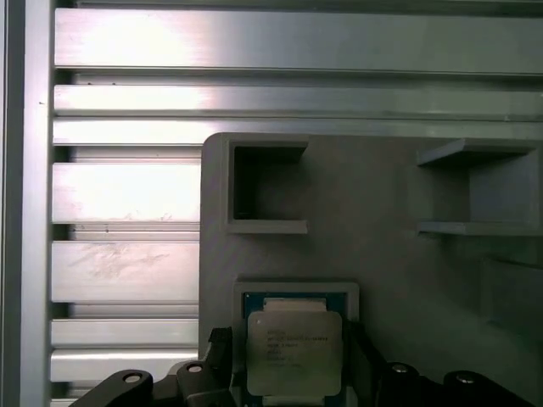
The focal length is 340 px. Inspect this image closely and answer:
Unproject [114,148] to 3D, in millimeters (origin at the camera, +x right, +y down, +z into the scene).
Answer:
(-81, -30, 173)

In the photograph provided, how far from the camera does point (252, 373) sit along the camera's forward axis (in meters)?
0.147

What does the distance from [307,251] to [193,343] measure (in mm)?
75

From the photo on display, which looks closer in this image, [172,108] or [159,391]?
[159,391]

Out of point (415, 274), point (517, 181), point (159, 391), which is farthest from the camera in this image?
point (415, 274)

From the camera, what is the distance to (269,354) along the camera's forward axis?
0.483 feet

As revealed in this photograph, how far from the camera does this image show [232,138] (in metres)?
0.131

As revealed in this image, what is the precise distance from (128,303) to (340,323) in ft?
0.348

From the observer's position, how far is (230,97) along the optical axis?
0.174 metres

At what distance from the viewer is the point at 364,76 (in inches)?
6.97

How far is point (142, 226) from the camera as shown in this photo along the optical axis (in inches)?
6.77

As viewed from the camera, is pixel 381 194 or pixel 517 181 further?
pixel 381 194

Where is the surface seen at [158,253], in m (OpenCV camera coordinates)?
(-0.057, 0.023, 0.171)

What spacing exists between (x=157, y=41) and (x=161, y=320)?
0.144m

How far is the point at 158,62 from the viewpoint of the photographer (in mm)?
173

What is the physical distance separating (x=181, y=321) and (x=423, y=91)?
6.86 inches

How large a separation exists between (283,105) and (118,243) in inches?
4.36

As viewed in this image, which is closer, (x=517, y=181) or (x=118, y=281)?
(x=517, y=181)

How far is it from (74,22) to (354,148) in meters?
0.158

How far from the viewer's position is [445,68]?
177 millimetres

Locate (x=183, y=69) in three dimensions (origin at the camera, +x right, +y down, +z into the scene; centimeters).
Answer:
(-4.4, -7.1, 17.3)

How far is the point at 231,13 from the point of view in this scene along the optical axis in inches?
6.86

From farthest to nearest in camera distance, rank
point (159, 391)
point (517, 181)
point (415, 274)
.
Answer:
point (415, 274) → point (517, 181) → point (159, 391)
